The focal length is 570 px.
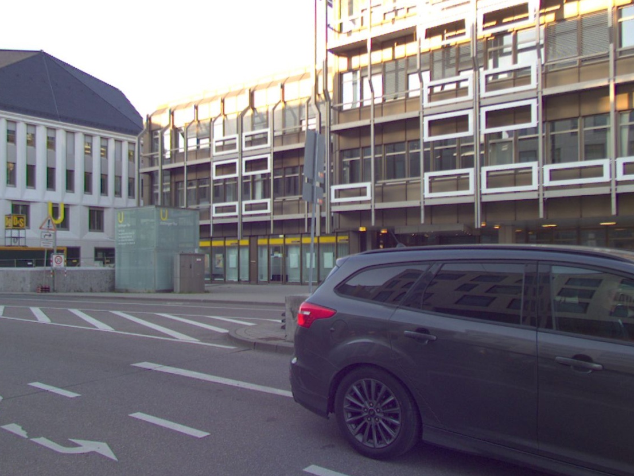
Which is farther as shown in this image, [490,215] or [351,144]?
[351,144]

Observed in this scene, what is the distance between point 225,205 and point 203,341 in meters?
27.5

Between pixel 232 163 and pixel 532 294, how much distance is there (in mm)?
33502

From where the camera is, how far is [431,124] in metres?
27.4

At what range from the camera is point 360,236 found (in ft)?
106

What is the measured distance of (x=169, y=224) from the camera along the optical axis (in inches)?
1082

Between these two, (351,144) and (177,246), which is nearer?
(177,246)

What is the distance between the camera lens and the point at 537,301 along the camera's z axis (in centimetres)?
348

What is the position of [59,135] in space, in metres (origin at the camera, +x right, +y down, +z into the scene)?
(-21.79, -8.45, 46.89)

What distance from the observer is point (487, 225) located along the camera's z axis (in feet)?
89.8

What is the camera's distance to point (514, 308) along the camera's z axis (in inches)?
138

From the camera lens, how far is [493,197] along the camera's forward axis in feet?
81.0

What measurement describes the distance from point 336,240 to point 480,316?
96.2ft

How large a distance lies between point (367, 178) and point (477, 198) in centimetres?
866

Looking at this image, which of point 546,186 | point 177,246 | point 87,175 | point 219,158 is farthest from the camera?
point 87,175

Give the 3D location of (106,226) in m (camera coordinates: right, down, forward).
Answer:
(-19.03, -1.01, 50.27)

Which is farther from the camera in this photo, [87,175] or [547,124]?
[87,175]

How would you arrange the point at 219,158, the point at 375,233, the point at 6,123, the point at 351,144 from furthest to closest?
1. the point at 6,123
2. the point at 219,158
3. the point at 375,233
4. the point at 351,144

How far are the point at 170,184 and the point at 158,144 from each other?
287 centimetres

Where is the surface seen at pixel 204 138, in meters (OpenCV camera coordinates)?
(-7.79, -6.67, 39.09)

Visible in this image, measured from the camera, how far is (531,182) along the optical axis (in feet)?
81.6

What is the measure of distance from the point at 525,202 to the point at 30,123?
126ft

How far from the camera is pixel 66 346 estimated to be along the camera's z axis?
8.94m
